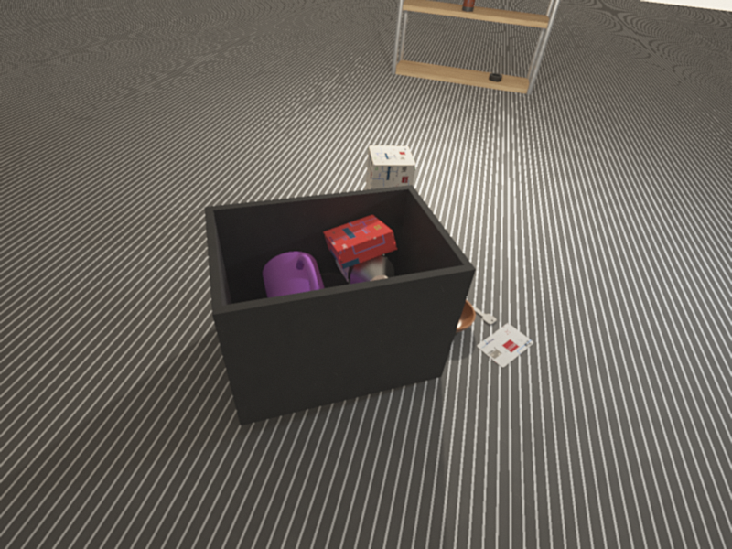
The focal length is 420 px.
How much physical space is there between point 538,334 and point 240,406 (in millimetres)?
500

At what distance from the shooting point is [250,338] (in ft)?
1.52

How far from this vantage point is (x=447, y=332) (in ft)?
1.89

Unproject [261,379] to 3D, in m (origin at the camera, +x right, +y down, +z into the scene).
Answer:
(-0.128, 0.128, 0.518)

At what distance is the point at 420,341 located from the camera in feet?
1.87

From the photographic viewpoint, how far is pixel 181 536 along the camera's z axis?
1.544 ft

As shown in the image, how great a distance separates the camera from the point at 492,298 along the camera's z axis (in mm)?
790

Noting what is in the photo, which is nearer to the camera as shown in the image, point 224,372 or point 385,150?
point 224,372

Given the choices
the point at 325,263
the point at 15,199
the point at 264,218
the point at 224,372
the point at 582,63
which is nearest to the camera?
the point at 264,218

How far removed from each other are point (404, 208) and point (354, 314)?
234 mm

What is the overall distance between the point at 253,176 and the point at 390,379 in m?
0.68

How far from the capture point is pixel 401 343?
1.837ft

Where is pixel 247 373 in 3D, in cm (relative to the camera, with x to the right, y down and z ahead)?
(-14.0, 11.8, 50.3)

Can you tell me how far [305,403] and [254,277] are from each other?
0.21m

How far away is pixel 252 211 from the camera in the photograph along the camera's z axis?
1.901ft

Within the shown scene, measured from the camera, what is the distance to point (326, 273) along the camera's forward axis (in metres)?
0.70

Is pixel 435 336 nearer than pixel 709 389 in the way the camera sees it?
Yes
